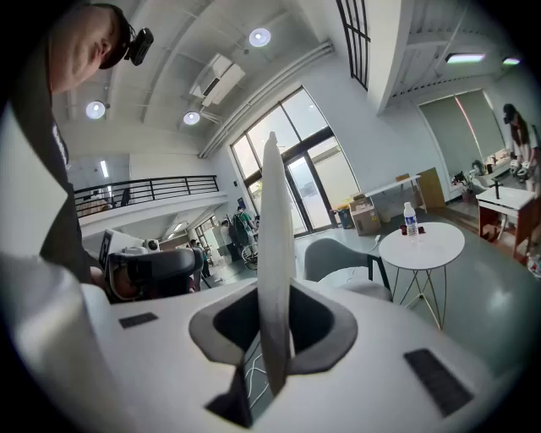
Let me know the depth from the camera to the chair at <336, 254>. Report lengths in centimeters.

81 cm

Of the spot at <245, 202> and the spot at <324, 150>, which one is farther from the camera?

The spot at <245, 202>

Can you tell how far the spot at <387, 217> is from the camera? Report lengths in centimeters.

216 cm

